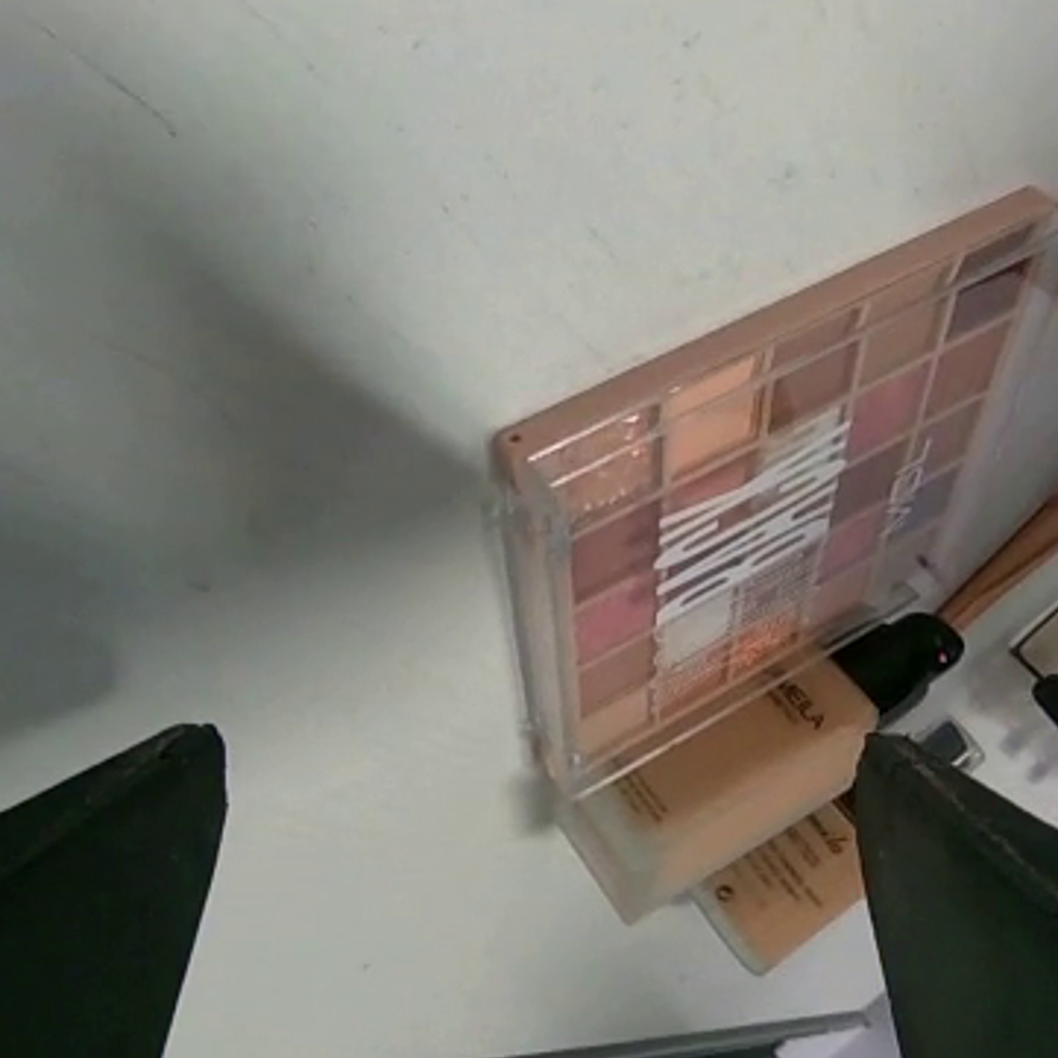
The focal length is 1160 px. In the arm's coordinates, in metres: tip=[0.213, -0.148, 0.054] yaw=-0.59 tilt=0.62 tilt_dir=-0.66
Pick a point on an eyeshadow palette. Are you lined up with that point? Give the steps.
Eyeshadow palette: at (731, 508)
Where the gripper would land if lowered straight down: (381, 558)
Gap right in the picture ≈ 0.060 m
Gap up in the picture ≈ -0.018 m (measured in the arm's xy plane; from this camera angle, the point appears above the landing spot)
Picture right, in the arm's axes = (cos(yaw), sin(yaw)) = (cos(-0.59), sin(-0.59)) = (0.831, -0.556)
Picture up, in the arm's axes = (-sin(yaw), cos(yaw)) = (0.556, 0.831)
Move = gap right × picture right + gap up × picture up = 0.060 × (0.831, -0.556) + (-0.018) × (0.556, 0.831) = (0.040, -0.048) m
Target = tip + move = (0.213, -0.148) + (0.040, -0.048) = (0.253, -0.196) m
Distance to move = √(0.040² + (-0.048)²) = 0.062 m
Lined up (within 0.02 m)? 0.062 ≥ 0.02, so no
